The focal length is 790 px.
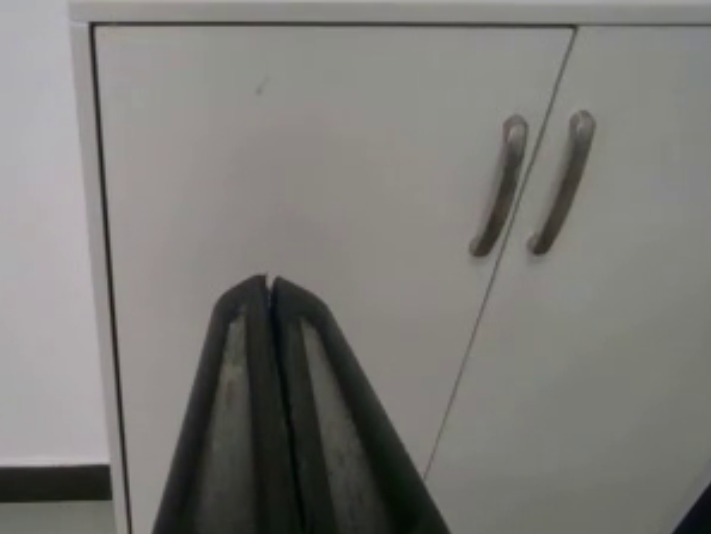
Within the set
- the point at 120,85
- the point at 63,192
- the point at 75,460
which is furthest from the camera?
the point at 75,460

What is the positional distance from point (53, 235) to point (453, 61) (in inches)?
17.18

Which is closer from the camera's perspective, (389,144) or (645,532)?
(389,144)

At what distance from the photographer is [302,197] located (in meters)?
0.42

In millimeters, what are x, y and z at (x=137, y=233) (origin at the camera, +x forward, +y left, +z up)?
(405, 115, 18)

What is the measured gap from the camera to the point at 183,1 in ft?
1.13

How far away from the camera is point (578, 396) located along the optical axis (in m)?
0.57

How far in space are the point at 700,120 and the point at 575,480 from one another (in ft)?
0.99

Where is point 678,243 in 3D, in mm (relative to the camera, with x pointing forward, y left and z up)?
(502, -182, 12)

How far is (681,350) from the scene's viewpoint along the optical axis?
56.2cm

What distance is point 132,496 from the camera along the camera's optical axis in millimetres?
539

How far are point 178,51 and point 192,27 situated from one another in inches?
0.49

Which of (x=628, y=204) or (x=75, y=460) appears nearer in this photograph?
(x=628, y=204)

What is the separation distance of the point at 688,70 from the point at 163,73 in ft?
0.84

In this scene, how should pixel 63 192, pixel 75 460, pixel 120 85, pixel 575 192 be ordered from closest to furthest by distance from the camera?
pixel 120 85 < pixel 575 192 < pixel 63 192 < pixel 75 460

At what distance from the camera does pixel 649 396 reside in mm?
587

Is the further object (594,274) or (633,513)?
(633,513)

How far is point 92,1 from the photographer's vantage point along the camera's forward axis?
1.085 feet

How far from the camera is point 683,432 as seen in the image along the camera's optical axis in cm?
61.9

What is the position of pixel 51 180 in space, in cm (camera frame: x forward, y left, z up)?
(65.5, 26.3, 7.6)

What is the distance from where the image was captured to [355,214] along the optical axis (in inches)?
17.17

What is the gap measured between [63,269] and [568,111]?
47.8 cm

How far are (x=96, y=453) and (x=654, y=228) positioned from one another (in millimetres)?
647
